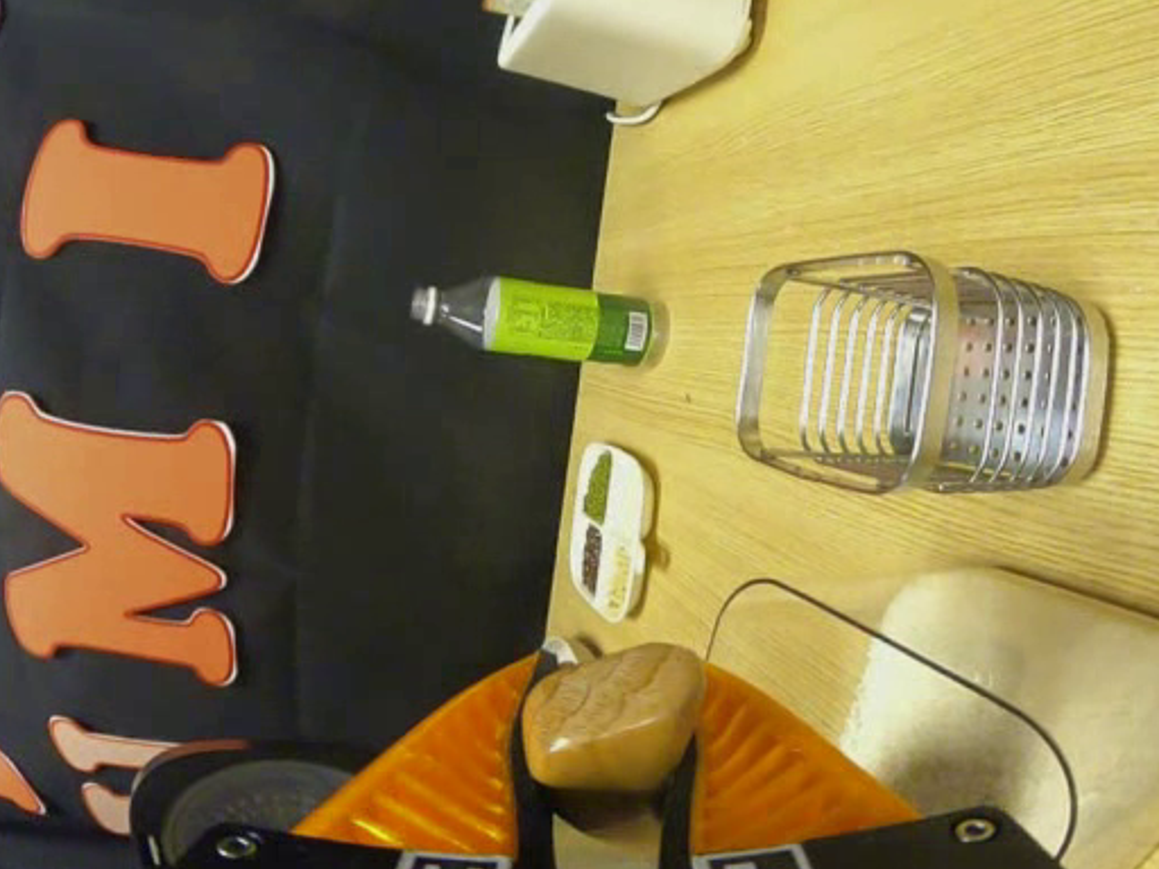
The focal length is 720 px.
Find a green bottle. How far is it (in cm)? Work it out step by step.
Location: (542, 320)
Edges: (410, 302), (647, 336)
Apparent span = √((647 − 410)² + (336 − 302)²) = 239 px
Actual span ≈ 19.0 cm
Distance from the camera = focal length × actual span ÷ apparent span = 720 × 19.0 ÷ 239 = 57.2 cm
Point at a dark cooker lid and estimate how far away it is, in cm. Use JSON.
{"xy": [236, 790], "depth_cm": 35.7}
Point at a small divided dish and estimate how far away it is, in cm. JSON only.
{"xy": [610, 530], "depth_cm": 63.0}
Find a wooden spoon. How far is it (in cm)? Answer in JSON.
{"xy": [614, 723], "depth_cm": 9.6}
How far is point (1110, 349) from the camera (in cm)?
21.0
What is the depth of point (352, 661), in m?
0.773
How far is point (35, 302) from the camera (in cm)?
64.0
